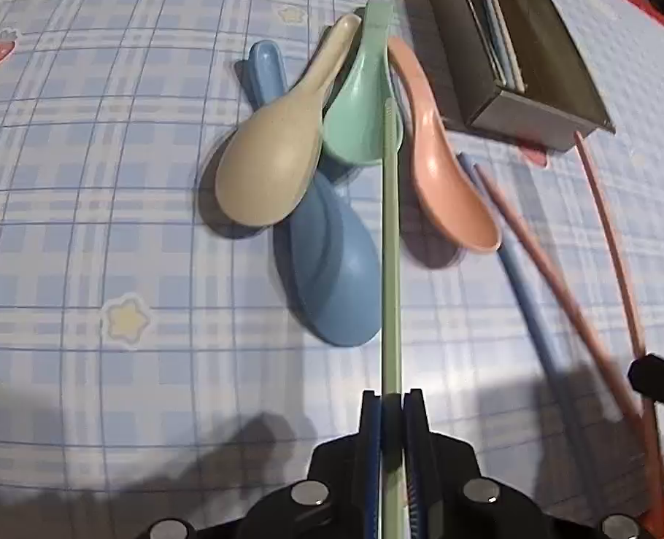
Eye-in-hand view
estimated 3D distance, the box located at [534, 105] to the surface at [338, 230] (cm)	13.2
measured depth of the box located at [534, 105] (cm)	21.2
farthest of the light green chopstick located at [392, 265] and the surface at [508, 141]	surface at [508, 141]
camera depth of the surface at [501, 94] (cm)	20.6
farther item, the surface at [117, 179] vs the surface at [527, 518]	surface at [117, 179]
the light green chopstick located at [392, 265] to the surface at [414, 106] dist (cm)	10.8
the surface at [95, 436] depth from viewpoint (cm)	13.8
